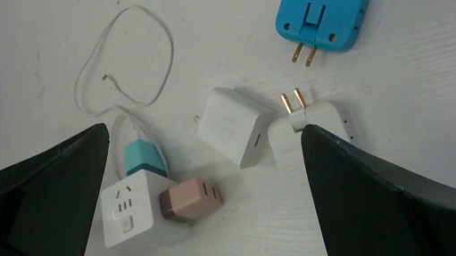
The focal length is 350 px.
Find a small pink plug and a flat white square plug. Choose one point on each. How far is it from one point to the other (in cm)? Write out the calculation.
Small pink plug: at (190, 198), depth ≈ 31.5 cm
Flat white square plug: at (236, 125), depth ≈ 29.8 cm
Gap across the image ≈ 7.8 cm
Depth gap = 31.5 - 29.8 = 1.7 cm
Straight-line distance = √(gap across the image² + depth gap²) = √(7.8² + 1.7²) = 8.0 cm
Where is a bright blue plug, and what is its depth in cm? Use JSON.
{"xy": [321, 13], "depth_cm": 26.7}
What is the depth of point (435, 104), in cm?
22.9
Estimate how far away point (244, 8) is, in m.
0.332
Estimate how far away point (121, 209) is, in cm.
33.3
